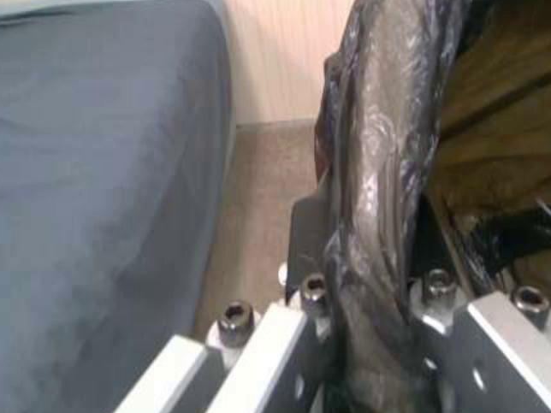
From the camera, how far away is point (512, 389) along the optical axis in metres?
0.075

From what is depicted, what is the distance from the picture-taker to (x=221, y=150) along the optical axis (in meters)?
0.738

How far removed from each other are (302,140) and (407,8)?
0.856 m

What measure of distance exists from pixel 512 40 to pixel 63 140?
0.504 metres

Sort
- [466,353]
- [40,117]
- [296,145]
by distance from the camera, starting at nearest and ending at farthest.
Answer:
[466,353] < [40,117] < [296,145]

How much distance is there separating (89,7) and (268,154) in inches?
16.14

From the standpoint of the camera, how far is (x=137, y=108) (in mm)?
548

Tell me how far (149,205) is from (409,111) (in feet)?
1.356

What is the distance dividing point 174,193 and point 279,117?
0.513 m

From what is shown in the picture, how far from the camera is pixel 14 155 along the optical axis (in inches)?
20.55

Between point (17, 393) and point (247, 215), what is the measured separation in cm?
54.0

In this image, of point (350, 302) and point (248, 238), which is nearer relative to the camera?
point (350, 302)

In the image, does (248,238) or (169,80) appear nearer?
(169,80)

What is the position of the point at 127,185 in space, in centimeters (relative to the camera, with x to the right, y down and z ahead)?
(-15.7, -1.8, 46.6)

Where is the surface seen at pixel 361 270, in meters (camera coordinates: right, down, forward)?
(0.021, 0.012, 0.101)

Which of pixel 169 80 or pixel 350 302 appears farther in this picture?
pixel 169 80

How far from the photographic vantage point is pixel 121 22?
0.730 metres

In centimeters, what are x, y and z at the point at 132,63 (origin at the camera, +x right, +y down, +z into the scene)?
(-20.8, -15.7, 62.7)

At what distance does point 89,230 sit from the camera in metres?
0.422

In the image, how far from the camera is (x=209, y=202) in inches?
25.49

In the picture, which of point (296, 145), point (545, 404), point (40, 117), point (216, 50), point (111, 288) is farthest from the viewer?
point (296, 145)

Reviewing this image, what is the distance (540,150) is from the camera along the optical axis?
0.625 feet

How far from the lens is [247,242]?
0.802 m
